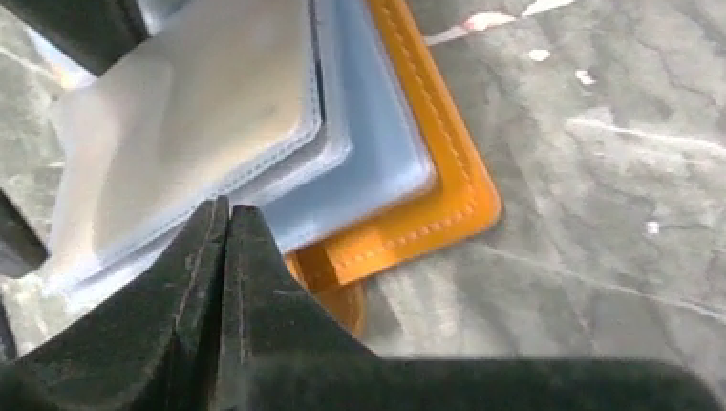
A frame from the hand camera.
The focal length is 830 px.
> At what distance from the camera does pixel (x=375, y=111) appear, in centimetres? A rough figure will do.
16 cm
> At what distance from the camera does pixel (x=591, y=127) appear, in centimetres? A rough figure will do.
15 cm
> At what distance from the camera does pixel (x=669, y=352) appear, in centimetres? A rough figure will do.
16 cm
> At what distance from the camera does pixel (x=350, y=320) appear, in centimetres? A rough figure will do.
19 cm
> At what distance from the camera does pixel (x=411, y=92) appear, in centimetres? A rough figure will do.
16 cm
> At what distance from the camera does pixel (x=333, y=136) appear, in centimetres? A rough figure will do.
15 cm
